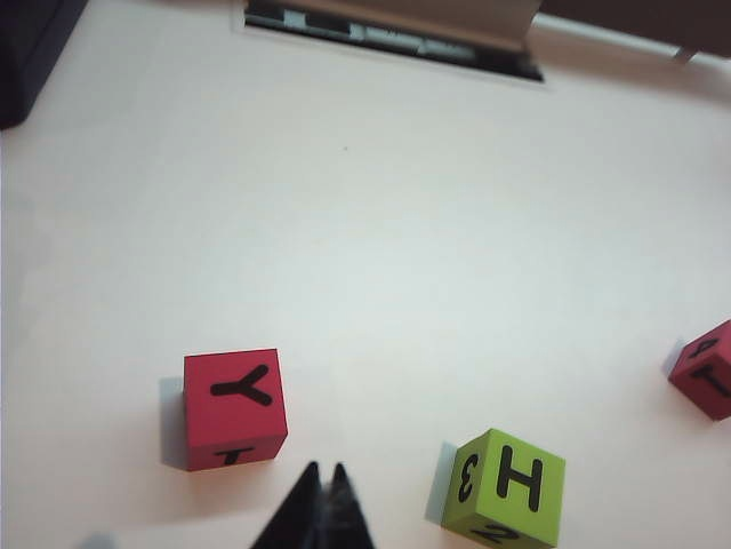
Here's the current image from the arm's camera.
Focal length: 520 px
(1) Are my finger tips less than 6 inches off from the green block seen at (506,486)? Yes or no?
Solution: No
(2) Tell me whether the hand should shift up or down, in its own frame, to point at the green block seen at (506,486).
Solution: Down
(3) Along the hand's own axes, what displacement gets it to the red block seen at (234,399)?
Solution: Left by 2.6 inches / down by 4.4 inches / forward by 5.7 inches
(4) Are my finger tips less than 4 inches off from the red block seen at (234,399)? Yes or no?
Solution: No
